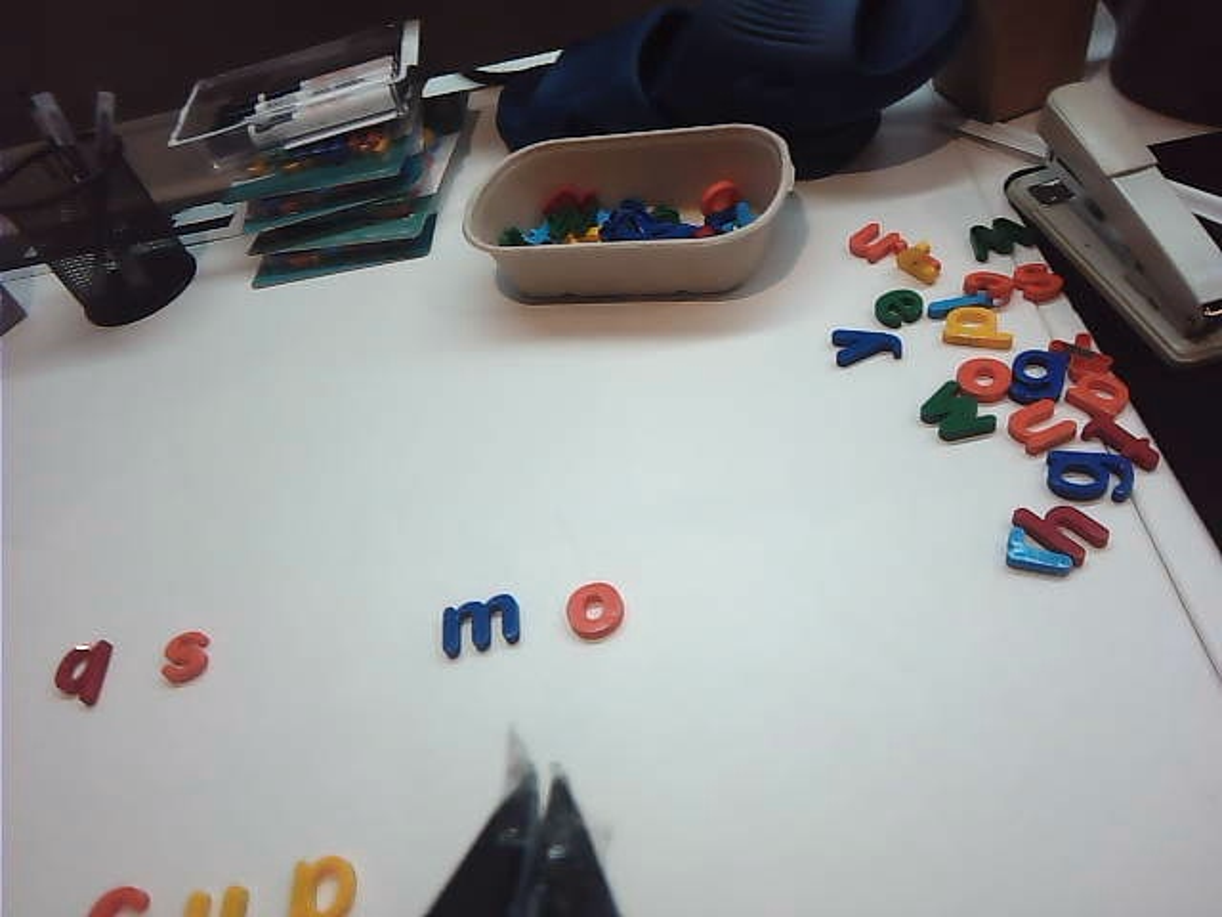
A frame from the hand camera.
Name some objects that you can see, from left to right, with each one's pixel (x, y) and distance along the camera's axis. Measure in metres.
dark red letter: [81, 673], 0.409 m
black mesh pen holder: [86, 214], 0.559 m
blue letter m: [480, 614], 0.378 m
red letter o: [590, 597], 0.373 m
beige plastic bin: [674, 165], 0.533 m
blue letter: [856, 346], 0.437 m
yellow letter: [917, 260], 0.465 m
yellow letter: [967, 325], 0.436 m
blue letter: [1020, 554], 0.344 m
blue letter: [1026, 388], 0.399 m
blue letter: [1098, 467], 0.361 m
stapler: [1100, 195], 0.419 m

